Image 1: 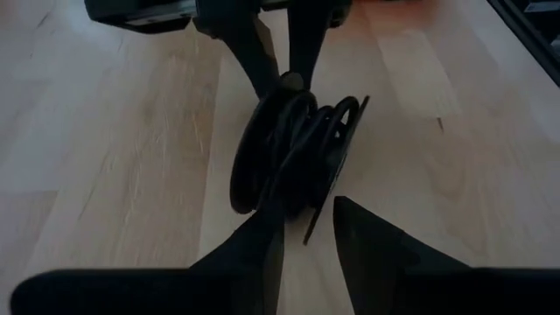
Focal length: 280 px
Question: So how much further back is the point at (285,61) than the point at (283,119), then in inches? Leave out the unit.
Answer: 4.6

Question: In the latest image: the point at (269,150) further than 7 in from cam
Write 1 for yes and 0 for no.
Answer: 0

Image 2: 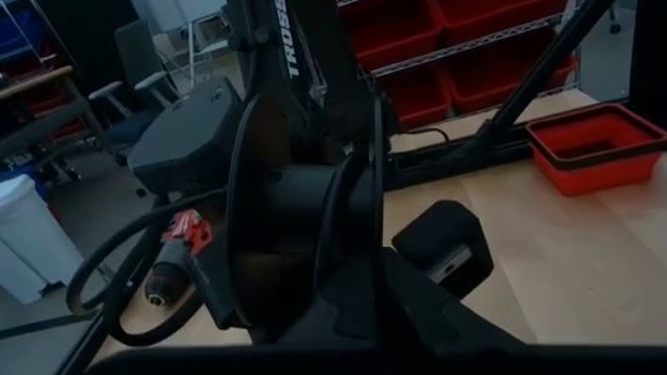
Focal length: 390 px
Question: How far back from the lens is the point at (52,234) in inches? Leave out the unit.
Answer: 83.3

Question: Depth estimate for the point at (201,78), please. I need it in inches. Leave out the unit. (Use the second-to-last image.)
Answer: 8.5

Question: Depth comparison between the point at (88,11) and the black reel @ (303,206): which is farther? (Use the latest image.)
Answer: point at (88,11)

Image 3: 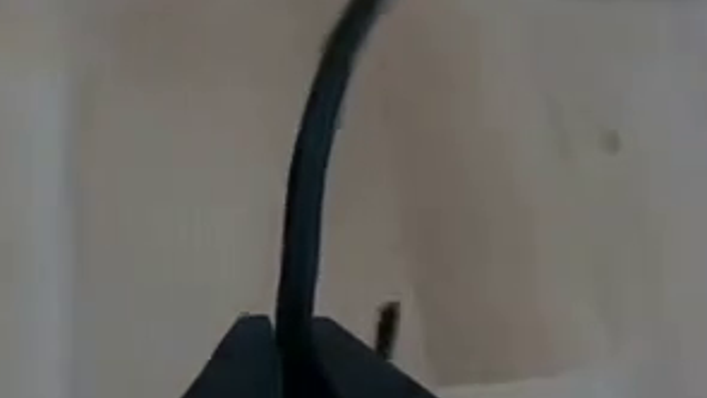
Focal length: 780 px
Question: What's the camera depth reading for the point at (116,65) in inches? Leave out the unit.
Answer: 8.3

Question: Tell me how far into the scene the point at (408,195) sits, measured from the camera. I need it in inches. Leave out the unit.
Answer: 8.1

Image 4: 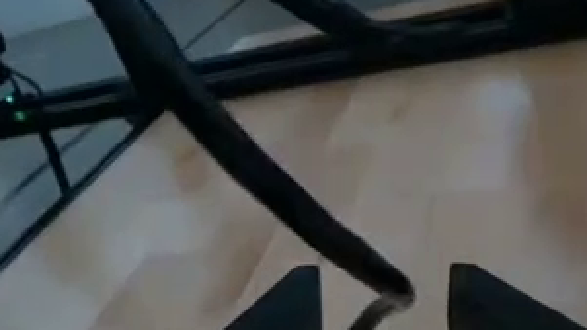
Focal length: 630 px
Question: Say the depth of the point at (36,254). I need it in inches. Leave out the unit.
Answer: 17.4

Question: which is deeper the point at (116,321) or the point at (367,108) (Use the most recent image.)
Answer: point at (367,108)

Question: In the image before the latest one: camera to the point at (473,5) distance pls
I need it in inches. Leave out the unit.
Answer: 9.2

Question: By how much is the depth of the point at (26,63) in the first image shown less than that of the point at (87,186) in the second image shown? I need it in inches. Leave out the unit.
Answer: 130.5

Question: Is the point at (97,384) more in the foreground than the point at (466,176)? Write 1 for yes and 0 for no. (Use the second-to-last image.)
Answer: 1

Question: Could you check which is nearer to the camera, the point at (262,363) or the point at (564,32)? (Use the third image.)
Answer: point at (262,363)

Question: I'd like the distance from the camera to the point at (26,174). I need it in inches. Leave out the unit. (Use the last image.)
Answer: 112.6

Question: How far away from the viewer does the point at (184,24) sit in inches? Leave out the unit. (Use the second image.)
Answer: 168.0

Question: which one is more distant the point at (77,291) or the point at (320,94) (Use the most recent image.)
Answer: point at (320,94)

